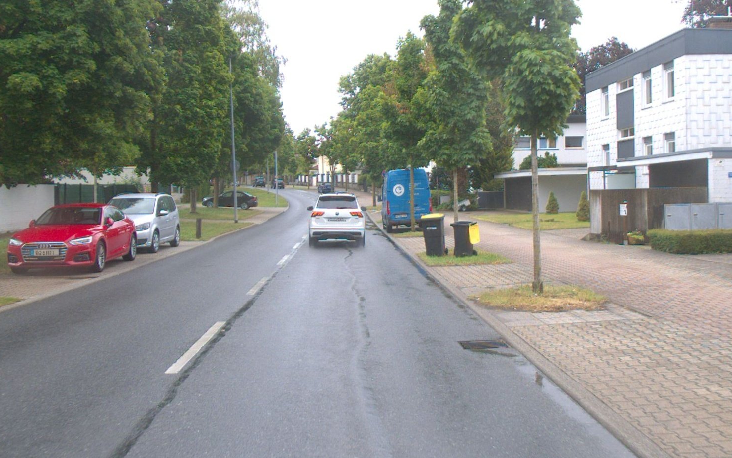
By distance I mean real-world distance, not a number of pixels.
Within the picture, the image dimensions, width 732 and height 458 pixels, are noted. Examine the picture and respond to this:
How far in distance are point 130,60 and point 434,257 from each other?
28.2 ft

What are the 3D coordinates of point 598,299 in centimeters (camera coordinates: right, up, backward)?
(326, -94, -1132)

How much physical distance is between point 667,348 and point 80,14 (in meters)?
13.6

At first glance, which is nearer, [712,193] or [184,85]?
[712,193]

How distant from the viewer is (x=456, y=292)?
1330 cm

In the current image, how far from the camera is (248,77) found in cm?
4969

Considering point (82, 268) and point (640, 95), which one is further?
point (640, 95)

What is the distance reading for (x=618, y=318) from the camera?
10.0 m

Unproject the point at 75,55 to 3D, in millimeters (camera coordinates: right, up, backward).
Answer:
(-6173, 3513, -16885)

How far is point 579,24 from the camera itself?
1207cm

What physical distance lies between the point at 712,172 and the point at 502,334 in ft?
54.3

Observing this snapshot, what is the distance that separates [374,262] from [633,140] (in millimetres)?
21018

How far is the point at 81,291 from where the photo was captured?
44.9ft

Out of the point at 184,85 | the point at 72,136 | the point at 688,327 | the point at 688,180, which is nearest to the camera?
the point at 688,327

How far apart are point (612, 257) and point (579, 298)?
24.1 feet

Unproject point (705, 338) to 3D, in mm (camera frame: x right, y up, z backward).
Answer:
(3533, -1078, -8401)

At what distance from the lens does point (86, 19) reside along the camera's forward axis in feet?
55.2

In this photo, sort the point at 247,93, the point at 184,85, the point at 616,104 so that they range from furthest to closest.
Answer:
the point at 247,93 → the point at 184,85 → the point at 616,104

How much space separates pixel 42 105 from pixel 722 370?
1488cm

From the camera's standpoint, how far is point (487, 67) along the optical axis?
39.8ft

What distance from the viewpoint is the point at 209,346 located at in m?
8.42

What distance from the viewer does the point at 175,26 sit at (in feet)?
128

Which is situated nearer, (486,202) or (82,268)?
(82,268)
